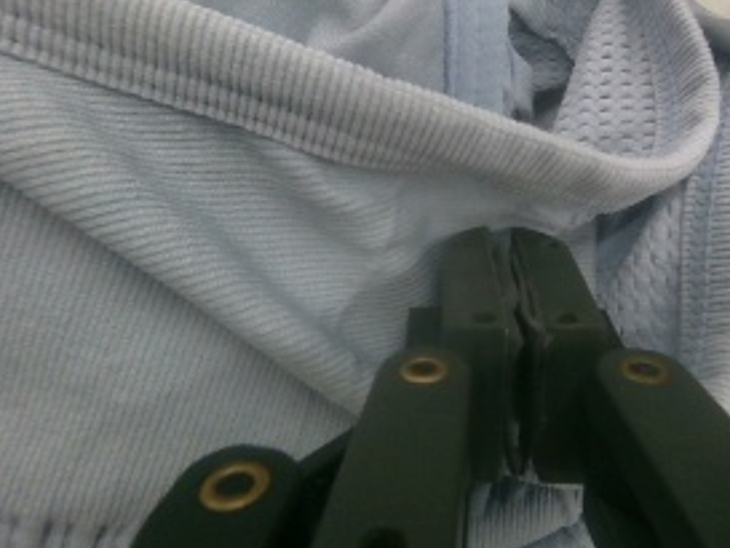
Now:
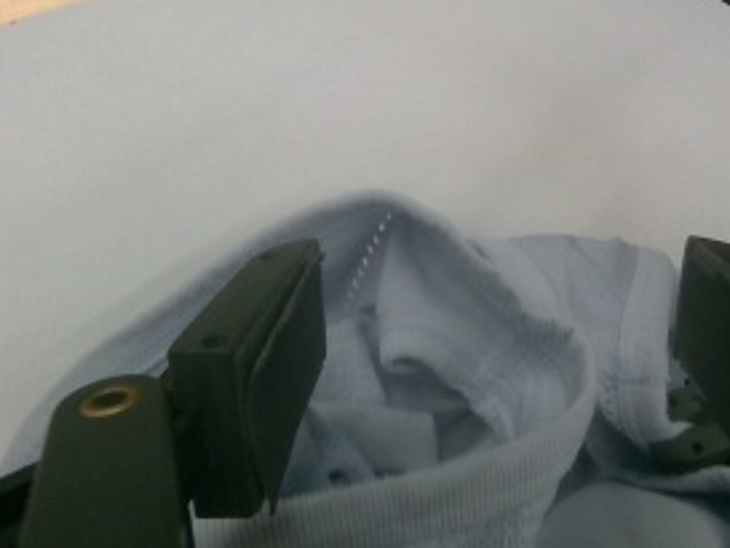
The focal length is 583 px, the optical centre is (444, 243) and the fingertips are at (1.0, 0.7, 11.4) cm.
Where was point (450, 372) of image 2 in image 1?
[539, 17]
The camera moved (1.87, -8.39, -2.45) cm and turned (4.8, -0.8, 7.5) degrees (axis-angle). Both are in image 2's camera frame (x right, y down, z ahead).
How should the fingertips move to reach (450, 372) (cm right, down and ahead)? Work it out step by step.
Same point in image 1: (539, 17)
Lens distortion: small
With the camera's turn undone = (539, 17) rotated by (-4.8, 0.8, -7.5) degrees = (518, 60)
Parallax in y = 60 - 372 = -312 px
Pixels from centre = 60 - 243 = -183 px
Depth = (focal length × move down - pixels from centre × move ahead) / parallax = (583 × (-8.39) - (-183) × (-2.45)) / (-312) = (-4891.37 - 448.35) / (-312) = -5339.72 / (-312) = 17.1 cm
Right of the camera = (x - centre x) × depth / focal length = (450 - 444) × 17.1 / 583 = 0.2 cm
Down from the camera = (y - centre y) × depth / focal length = (372 - 243) × 17.1 / 583 = 3.8 cm
Offset = (right, down, depth) - fingertips = (0.2, 3.8, 17.1) - (1.0, 0.7, 11.4) = (-0.8, 3.1, 5.7) cm
Is that point where the fingertips would close? no
